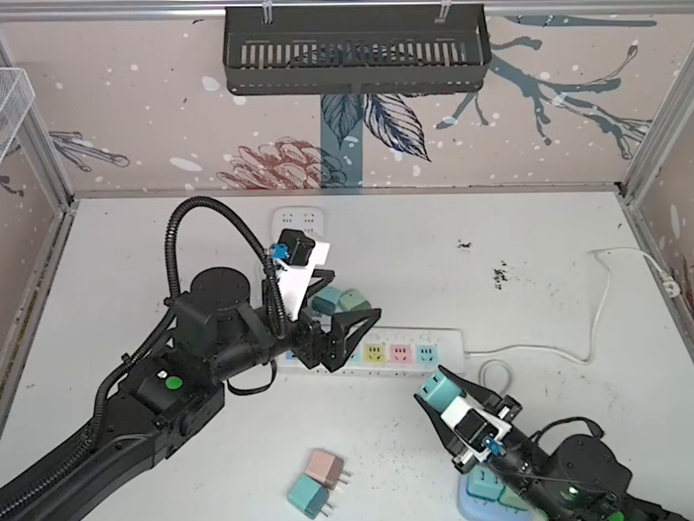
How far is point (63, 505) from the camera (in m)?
0.462
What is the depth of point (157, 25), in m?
1.002
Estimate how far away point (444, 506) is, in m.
0.839
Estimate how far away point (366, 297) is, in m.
1.055
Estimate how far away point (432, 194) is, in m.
1.255
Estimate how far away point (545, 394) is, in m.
0.946
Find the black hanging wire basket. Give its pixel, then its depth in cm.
(270, 51), 95.8 cm
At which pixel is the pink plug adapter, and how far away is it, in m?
(325, 468), 0.849 m
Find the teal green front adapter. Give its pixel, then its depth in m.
(313, 499), 0.822 m
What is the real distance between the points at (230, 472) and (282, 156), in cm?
61.8
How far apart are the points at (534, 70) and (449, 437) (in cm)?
70.3
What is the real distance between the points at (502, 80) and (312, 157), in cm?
39.0
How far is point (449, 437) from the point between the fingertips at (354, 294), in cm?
19.5
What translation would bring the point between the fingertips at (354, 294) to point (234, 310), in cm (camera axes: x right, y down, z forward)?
-12.2, 0.1, -16.4
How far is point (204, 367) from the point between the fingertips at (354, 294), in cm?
21.8
